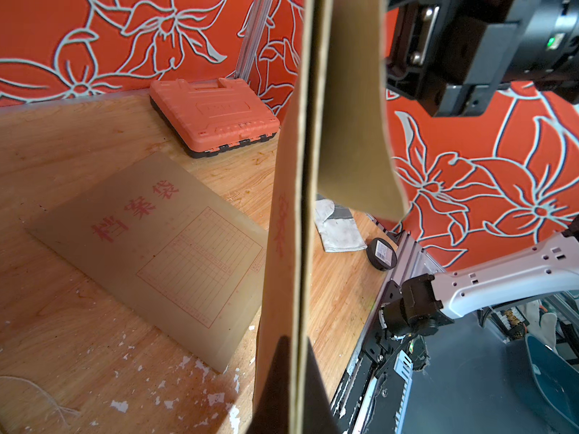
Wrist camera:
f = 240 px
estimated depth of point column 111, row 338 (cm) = 33
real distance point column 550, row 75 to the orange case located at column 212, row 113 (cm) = 56
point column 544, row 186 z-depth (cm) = 53
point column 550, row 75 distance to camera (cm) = 16
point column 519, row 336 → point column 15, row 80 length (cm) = 129
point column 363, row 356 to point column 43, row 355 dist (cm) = 47
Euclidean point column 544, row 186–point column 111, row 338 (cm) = 85
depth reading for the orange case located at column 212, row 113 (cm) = 57
